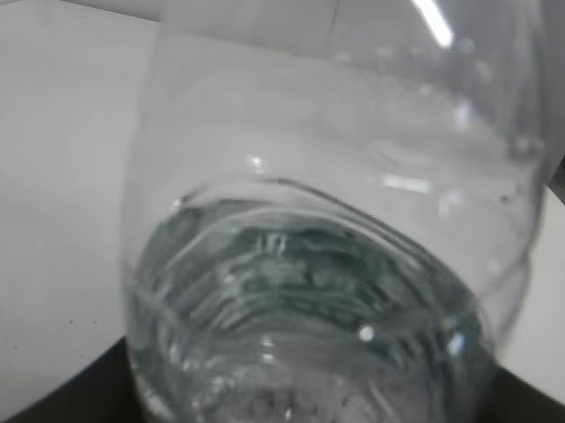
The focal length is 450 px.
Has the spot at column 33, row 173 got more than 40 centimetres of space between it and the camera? no
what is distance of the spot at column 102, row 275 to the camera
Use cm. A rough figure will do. Looking through the camera, the spot at column 102, row 275 is about 15 centimetres away.
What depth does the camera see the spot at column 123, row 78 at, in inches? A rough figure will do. The camera is separated from the spot at column 123, row 78 by 12 inches.
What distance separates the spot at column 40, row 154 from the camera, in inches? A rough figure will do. Looking through the camera, the spot at column 40, row 154 is about 8 inches away.
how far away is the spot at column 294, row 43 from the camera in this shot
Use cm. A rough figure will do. The depth of the spot at column 294, row 43 is 40 centimetres.
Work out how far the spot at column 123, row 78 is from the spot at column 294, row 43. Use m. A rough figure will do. The actual distance between the spot at column 123, row 78 and the spot at column 294, row 43 is close to 0.16 metres.
